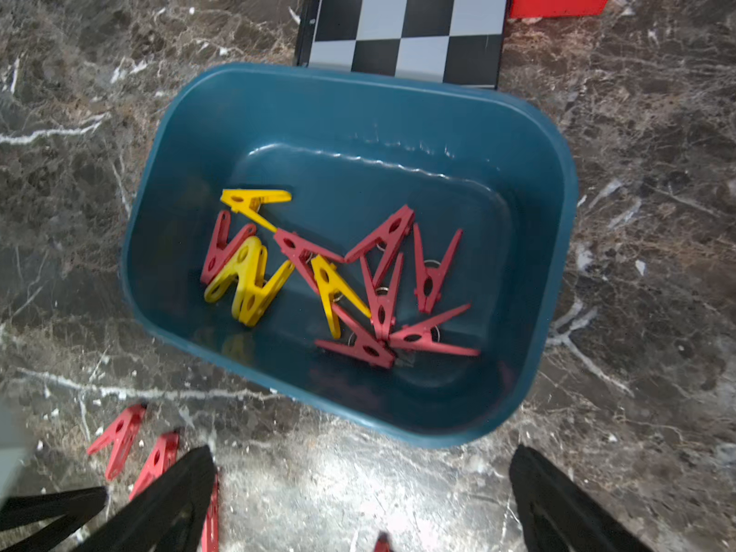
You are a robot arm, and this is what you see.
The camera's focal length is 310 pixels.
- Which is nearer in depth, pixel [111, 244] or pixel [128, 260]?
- Pixel [128, 260].
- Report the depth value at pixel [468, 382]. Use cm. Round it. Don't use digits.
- Nineteen centimetres.
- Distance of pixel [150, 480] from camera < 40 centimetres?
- Yes.
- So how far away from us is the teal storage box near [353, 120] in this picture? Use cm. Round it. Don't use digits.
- Twenty centimetres.
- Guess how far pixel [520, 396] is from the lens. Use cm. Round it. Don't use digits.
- Fourteen centimetres.
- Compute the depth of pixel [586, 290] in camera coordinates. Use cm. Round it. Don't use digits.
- Twenty centimetres.
